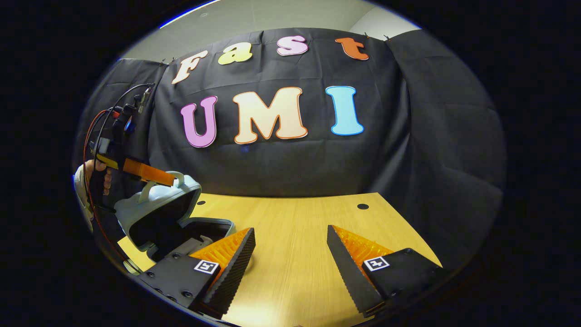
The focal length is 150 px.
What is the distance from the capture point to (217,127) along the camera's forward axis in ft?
2.332

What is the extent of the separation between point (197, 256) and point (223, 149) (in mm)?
755

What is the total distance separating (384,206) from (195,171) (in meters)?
1.102

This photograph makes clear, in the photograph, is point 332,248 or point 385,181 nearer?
point 332,248

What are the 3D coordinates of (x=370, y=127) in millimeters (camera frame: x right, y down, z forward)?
(429, -245, 680)

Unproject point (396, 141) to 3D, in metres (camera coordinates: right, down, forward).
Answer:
(0.619, -0.175, 0.675)

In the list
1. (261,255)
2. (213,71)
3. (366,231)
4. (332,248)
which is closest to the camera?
(332,248)

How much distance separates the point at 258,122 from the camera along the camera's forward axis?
0.708 meters

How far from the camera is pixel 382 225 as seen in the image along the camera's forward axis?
45.1 cm

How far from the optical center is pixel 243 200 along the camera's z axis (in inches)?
31.36

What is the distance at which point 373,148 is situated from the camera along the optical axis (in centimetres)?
70.2

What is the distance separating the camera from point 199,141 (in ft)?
2.371

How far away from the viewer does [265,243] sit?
435 millimetres

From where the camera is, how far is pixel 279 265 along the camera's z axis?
0.328 metres

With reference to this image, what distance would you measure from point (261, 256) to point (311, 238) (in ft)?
0.615

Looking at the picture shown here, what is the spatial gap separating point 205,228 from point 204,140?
1.789 feet

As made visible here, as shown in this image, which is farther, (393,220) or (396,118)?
(396,118)

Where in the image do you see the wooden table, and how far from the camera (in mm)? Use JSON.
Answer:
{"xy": [295, 236], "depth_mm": 474}
